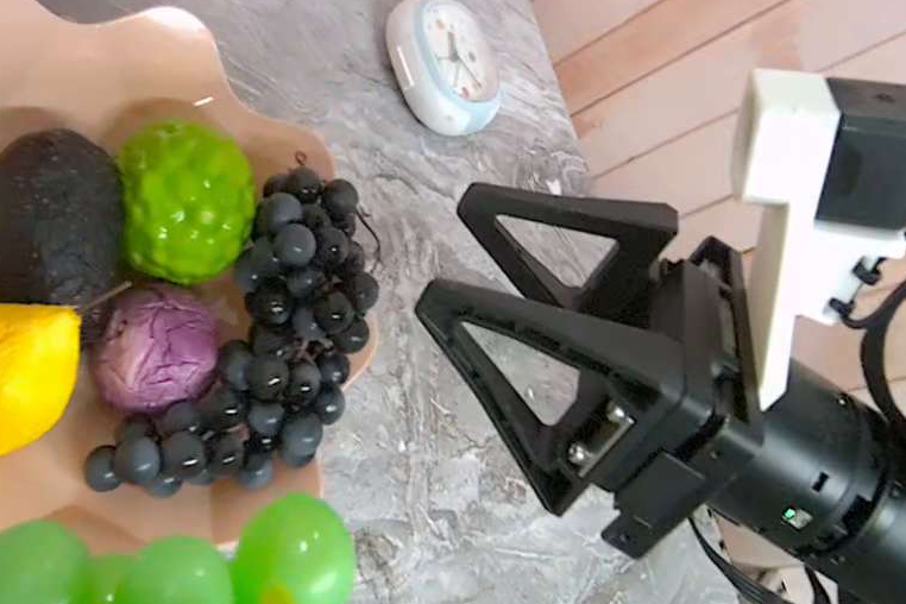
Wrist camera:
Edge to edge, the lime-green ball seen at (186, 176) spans 5.7 cm.
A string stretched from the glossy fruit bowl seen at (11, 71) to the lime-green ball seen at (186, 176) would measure 9.0 cm.
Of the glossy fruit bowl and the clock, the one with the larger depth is the clock.
